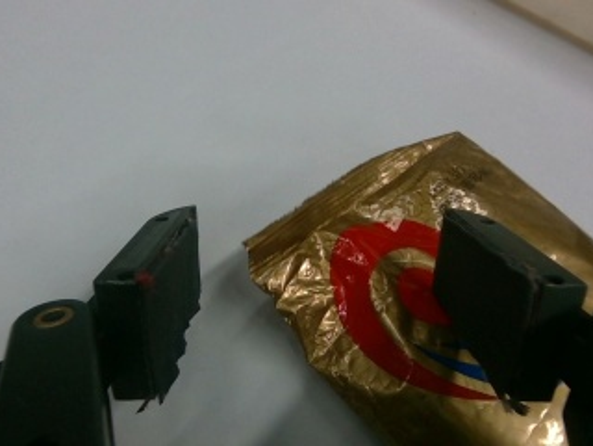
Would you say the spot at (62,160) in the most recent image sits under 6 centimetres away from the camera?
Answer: No.
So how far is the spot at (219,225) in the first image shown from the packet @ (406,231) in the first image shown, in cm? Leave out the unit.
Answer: 5.6
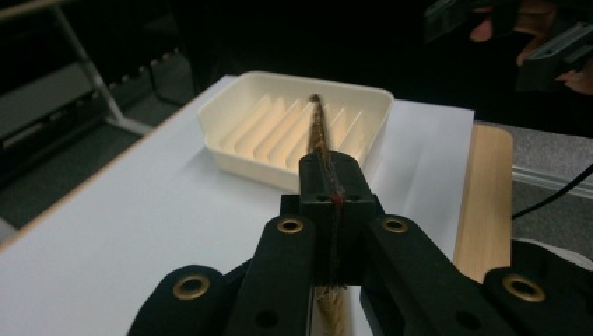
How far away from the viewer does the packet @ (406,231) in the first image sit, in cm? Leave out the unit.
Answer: 10.7
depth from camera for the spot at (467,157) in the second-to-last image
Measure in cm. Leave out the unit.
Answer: 11.9
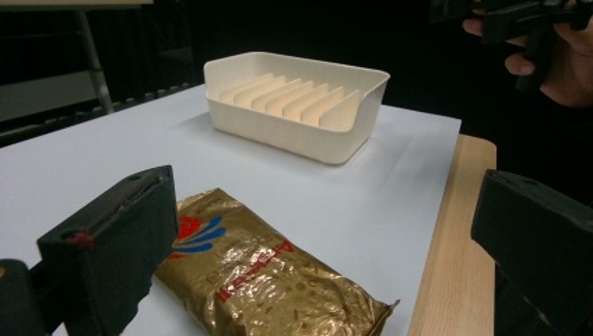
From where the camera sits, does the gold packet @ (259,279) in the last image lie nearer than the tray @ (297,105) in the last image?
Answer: Yes.
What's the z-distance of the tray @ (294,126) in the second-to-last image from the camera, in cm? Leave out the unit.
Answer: 40.7
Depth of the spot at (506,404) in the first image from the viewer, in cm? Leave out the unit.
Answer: 7.7
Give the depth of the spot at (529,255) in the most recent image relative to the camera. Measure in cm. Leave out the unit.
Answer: 7.1
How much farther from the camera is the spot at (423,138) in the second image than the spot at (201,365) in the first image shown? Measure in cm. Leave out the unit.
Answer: 35.5
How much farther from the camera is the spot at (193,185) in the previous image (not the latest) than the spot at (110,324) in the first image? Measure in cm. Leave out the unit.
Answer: 36.7
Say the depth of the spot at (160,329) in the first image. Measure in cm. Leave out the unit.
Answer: 7.2
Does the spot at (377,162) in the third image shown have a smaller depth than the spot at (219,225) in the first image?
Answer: No.
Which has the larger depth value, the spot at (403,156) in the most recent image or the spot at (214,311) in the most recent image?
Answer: spot at (403,156) in the most recent image
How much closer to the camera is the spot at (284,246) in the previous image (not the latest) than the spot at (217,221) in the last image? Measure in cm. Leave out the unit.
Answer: 17.6
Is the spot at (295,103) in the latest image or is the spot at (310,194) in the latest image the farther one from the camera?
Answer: spot at (295,103) in the latest image
